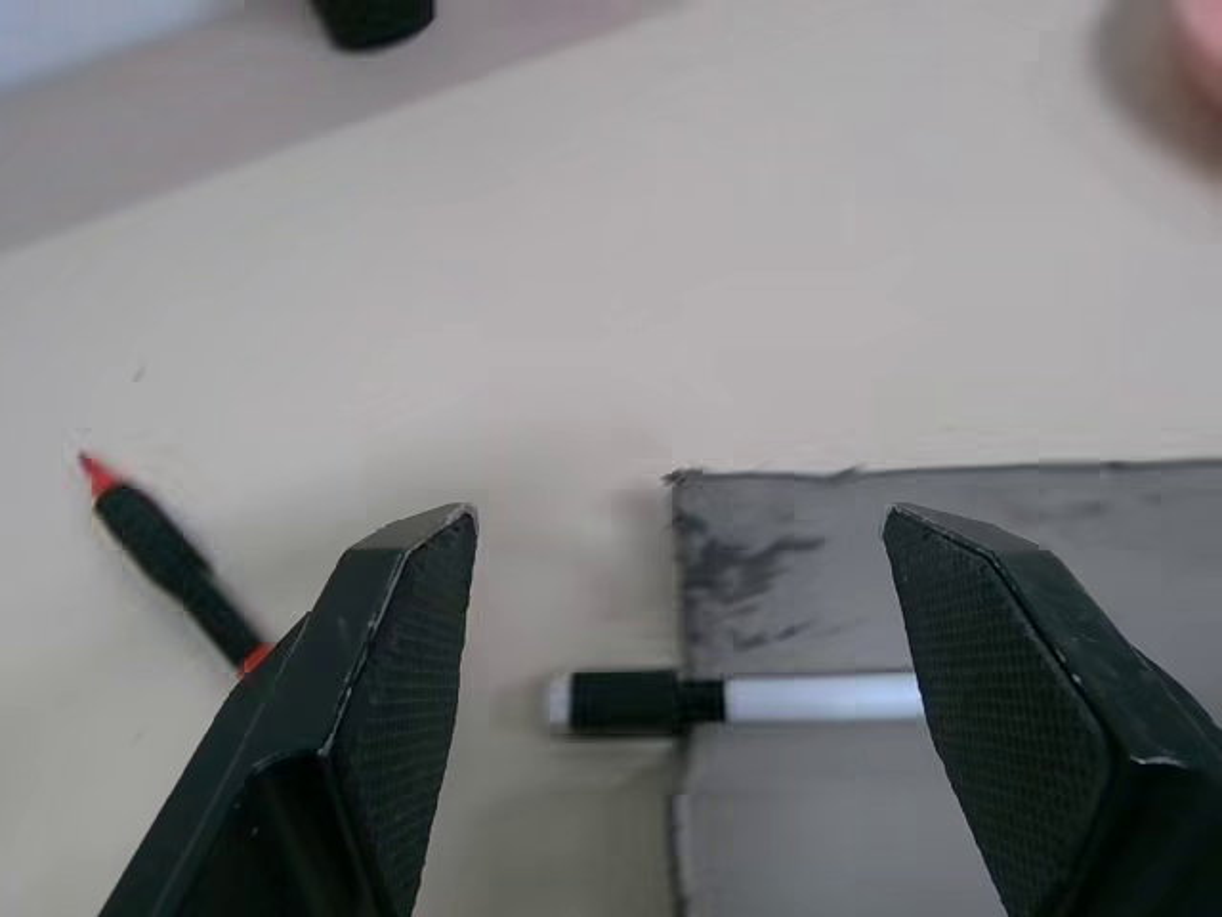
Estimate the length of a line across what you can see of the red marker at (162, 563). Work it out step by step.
Physical size ≈ 1.5 cm
Endpoints: (148, 576), (188, 540)
Size in the image = √((188 - 148)² + (576 - 540)²) = 54 px
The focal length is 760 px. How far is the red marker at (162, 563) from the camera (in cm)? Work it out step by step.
Depth = focal length · physical size / size in the image = 760 · 1.5 / 54 = 21.1 cm
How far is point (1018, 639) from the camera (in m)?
0.071
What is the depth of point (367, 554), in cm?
7.8
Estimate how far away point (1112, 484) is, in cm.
17.9
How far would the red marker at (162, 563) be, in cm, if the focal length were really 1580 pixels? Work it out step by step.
Depth = focal length · physical size / size in the image = 1580 · 1.5 / 54 = 43.9 cm
